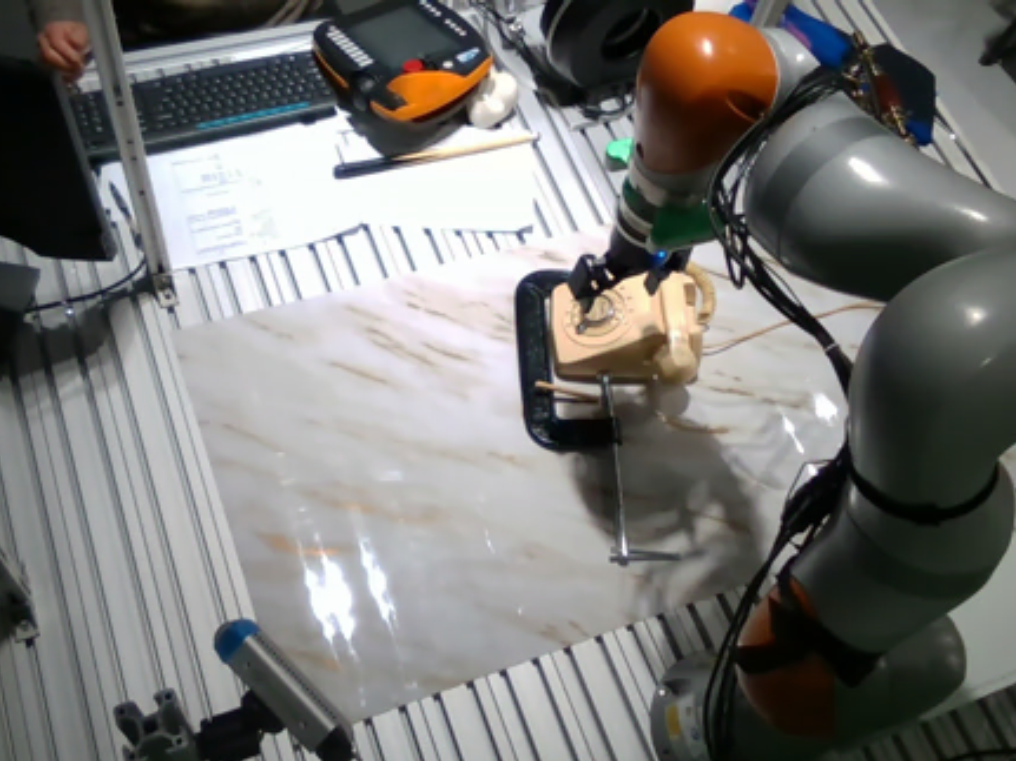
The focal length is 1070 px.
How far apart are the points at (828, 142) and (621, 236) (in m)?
0.371
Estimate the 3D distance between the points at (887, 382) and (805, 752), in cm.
43.0
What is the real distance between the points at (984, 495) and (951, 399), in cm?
12.3
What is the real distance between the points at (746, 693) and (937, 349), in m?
0.411
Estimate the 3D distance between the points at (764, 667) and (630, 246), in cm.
48.7
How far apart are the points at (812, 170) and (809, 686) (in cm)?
44.2
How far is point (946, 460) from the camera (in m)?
0.744
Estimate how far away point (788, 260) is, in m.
0.882
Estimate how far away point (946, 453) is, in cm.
73.9
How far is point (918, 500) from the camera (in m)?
0.791
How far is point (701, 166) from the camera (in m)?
1.034
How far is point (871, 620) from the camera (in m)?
0.892
